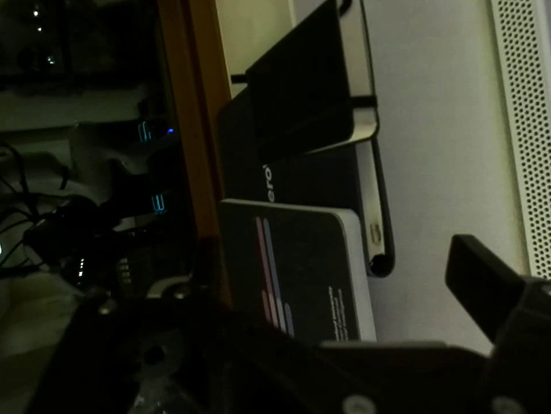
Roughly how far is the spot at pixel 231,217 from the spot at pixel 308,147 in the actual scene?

About 155 mm.

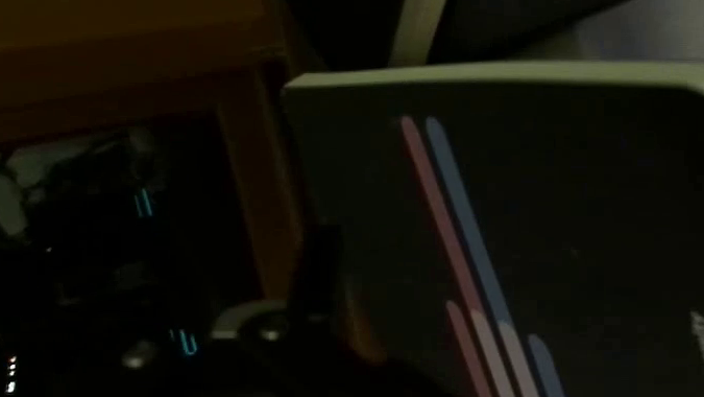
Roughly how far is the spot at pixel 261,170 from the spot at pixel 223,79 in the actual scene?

About 45 mm.

